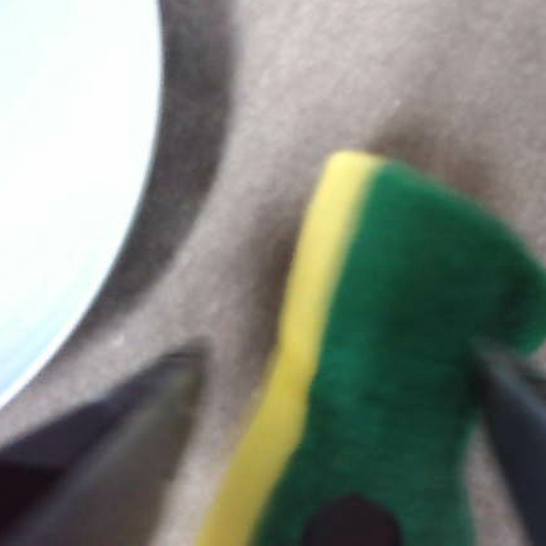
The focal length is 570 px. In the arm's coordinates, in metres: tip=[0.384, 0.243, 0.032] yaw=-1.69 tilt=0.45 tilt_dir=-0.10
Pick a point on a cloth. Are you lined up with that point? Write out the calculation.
Cloth: at (402, 381)
Spot straight below the gripper: (341, 349)
Offset right in the picture ~ 0.014 m
Offset up in the picture ~ -0.007 m
Picture right, in the arm's axes = (cos(yaw), sin(yaw)) = (cos(-1.69), sin(-1.69)) = (-0.119, -0.993)
Picture up, in the arm's axes = (-sin(yaw), cos(yaw)) = (0.993, -0.119)
Move = offset right * picture right + offset up * picture up = 0.014 * (-0.119, -0.993) + (-0.007) * (0.993, -0.119) = (-0.009, -0.013) m
Target = tip + move = (0.384, 0.243) + (-0.009, -0.013) = (0.375, 0.230) m
Distance to move = sqrt((-0.009)**2 + (-0.013)**2) = 0.016 m
Lined up (within 0.02 m)? 0.016 < 0.02, so yes
